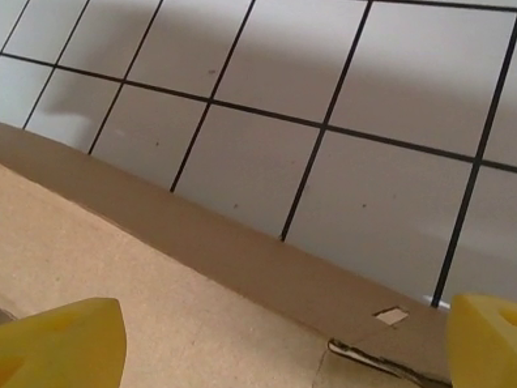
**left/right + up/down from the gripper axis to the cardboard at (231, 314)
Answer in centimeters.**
1.4 cm left, 3.5 cm down

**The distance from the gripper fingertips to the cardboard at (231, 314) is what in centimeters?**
5.2 cm

